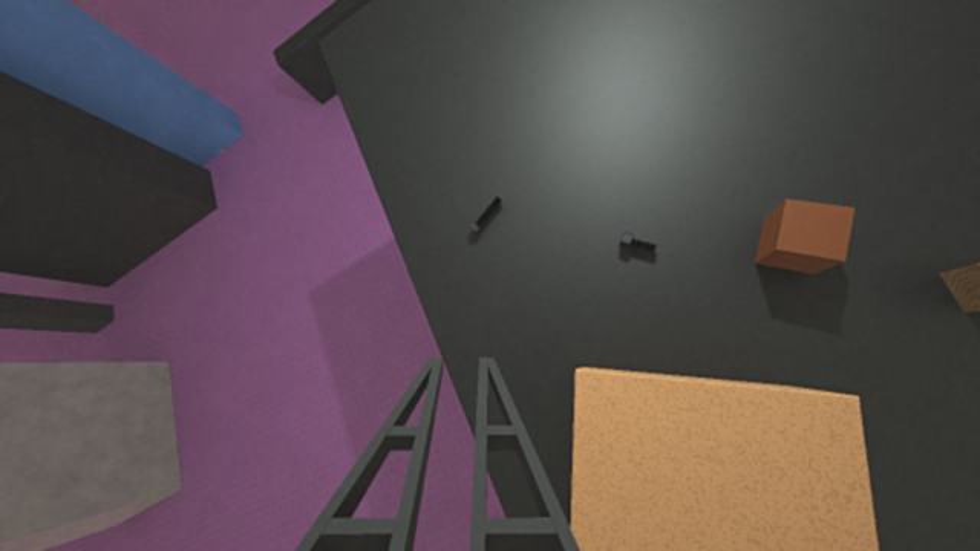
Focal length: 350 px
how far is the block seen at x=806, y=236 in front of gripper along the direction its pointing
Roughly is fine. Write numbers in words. Thirteen centimetres.
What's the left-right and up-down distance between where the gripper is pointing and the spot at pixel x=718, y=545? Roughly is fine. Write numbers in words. Right by twelve centimetres; down by thirteen centimetres.
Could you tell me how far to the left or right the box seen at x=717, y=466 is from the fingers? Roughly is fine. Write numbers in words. Right by thirteen centimetres.
